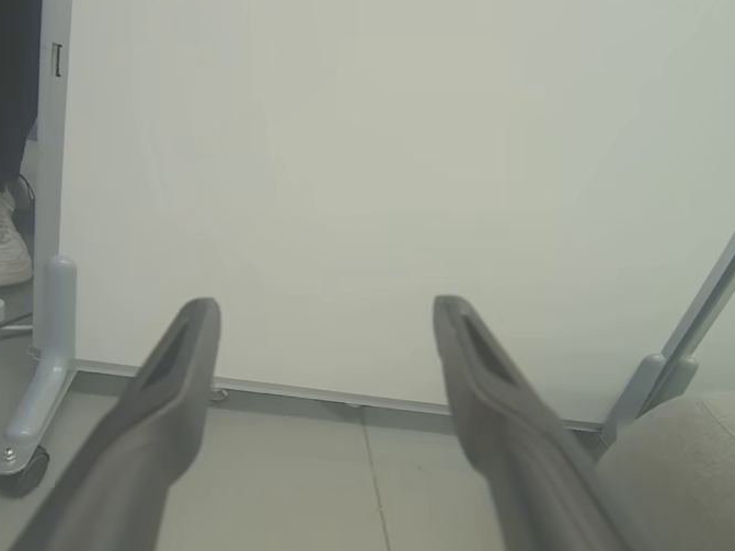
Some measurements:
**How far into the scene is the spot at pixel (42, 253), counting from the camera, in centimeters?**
About 68 cm

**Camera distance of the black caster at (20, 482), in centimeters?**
About 62 cm

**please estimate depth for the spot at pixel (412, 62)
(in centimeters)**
About 65 cm

